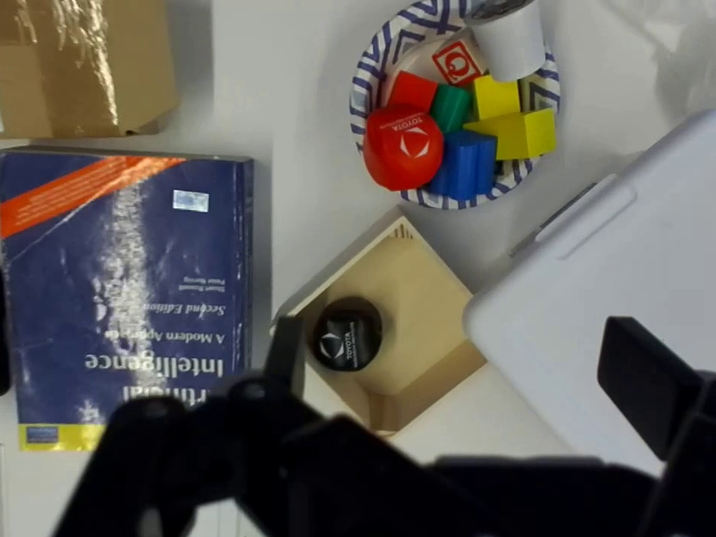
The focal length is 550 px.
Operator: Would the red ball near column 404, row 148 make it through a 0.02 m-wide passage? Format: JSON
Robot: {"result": false}
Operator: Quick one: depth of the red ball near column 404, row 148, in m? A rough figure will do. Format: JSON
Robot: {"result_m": 0.37}
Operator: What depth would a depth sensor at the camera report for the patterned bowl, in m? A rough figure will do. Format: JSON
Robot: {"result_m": 0.40}
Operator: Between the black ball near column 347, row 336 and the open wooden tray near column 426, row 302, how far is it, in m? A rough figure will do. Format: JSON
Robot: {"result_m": 0.09}
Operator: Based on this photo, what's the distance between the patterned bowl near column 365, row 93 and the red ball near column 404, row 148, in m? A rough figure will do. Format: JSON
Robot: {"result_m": 0.06}
